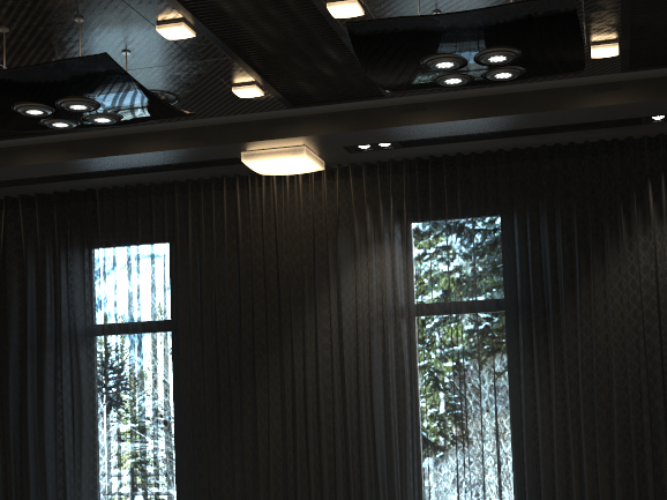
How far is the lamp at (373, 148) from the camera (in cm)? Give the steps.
Edge pixels: (346, 149), (400, 144)
Actual size: about 40.6 cm
Size in pixels = sqrt((400 - 346)^2 + (149 - 144)^2) = 54 px
Focal length: about 1020 px
Depth = focal length * actual size / size in pixels = 1020 * 40.6 / 54 = 766.9 cm
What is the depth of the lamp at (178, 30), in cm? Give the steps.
Edge pixels: (156, 30), (193, 27)
Actual size: about 19.9 cm
Size in pixels = sqrt((193 - 156)^2 + (30 - 27)^2) = 37 px
Depth = focal length * actual size / size in pixels = 1020 * 19.9 / 37 = 548.6 cm
